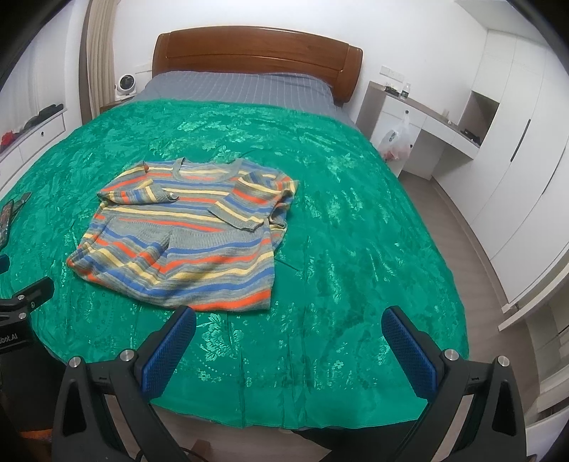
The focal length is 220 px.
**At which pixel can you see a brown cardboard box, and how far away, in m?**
This photo doesn't show any brown cardboard box.

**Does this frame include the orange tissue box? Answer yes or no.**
No.

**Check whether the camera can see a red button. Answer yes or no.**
No.

**Need depth of the hem at column 213, row 302 from the camera. (in m)**
It's roughly 0.261 meters from the lens.

